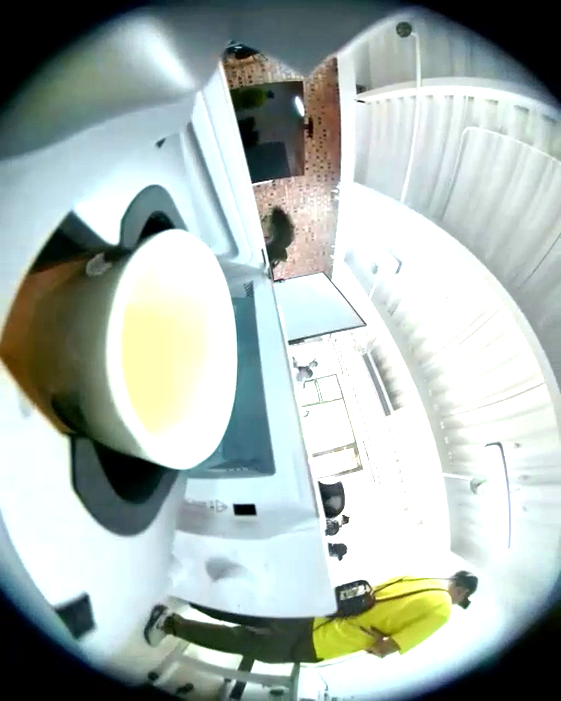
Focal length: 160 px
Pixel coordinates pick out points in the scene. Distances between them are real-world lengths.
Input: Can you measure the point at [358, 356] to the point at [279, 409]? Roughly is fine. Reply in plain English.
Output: The distance separating the point at [358, 356] and the point at [279, 409] is roughly 4.1 m.
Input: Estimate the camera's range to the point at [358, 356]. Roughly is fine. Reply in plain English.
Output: In camera coordinates, the point at [358, 356] has a depth of 3.8 m.
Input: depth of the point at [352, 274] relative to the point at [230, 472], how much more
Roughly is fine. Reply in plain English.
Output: The extra depth of the point at [352, 274] over the point at [230, 472] is 3.2 m.
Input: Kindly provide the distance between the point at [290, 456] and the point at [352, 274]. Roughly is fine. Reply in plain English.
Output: The direct distance between the point at [290, 456] and the point at [352, 274] works out to 4.0 m.
